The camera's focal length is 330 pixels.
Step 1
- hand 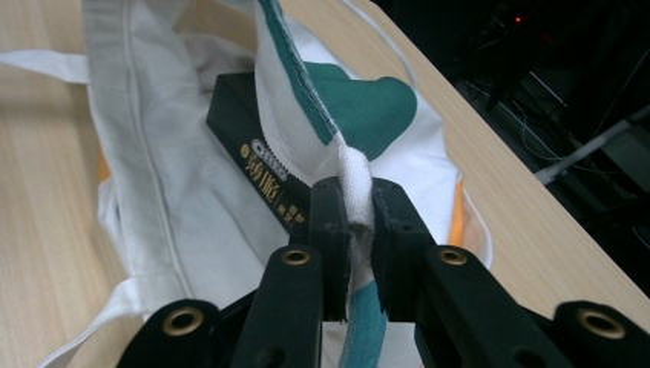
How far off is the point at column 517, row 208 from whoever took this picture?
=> 0.384 m
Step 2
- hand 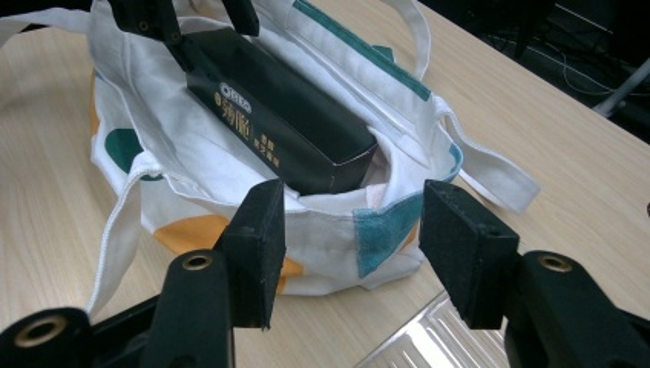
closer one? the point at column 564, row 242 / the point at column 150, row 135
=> the point at column 150, row 135
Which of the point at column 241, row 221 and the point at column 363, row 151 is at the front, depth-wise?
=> the point at column 241, row 221
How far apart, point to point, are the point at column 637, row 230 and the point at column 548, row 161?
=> 0.089 m
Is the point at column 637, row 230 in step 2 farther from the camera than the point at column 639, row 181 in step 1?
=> nope
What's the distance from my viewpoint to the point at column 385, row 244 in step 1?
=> 0.082 m
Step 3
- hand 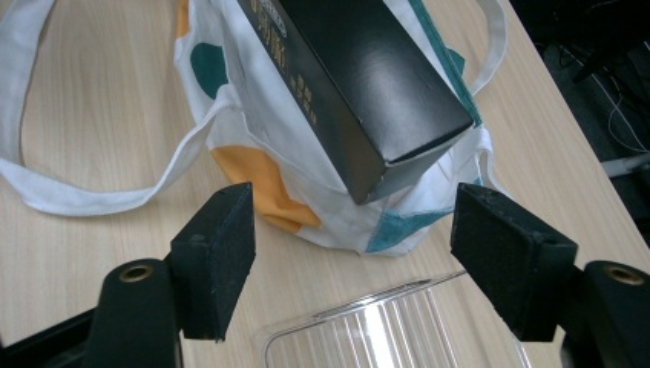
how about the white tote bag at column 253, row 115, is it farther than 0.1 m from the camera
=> yep
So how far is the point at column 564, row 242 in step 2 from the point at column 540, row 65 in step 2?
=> 1.629 m
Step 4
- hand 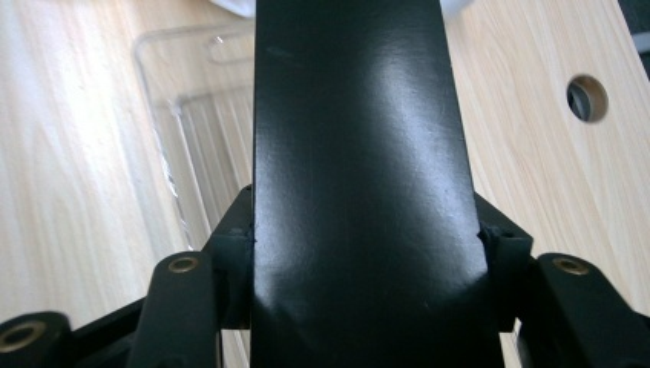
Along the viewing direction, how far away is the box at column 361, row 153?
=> 0.082 m
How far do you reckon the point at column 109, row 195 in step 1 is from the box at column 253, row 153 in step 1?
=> 0.100 m
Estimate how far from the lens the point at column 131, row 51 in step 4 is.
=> 0.238 m
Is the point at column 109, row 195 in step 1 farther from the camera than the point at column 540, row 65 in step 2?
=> nope
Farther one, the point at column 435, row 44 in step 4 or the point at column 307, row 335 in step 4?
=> the point at column 435, row 44 in step 4
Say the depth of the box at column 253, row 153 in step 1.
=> 0.258 m
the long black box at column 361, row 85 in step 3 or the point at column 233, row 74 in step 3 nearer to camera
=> the long black box at column 361, row 85 in step 3
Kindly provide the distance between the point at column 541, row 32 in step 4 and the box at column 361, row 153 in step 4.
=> 0.343 m
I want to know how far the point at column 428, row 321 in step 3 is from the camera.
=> 0.276 m
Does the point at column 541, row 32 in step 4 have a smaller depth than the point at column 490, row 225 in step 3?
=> nope
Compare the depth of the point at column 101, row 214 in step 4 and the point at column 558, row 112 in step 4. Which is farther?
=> the point at column 558, row 112 in step 4
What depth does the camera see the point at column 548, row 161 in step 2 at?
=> 0.322 m
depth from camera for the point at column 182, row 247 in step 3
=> 0.067 m
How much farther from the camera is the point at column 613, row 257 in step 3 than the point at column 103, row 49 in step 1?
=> 0.110 m
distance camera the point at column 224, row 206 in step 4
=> 0.236 m
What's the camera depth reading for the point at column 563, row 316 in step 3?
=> 0.070 m
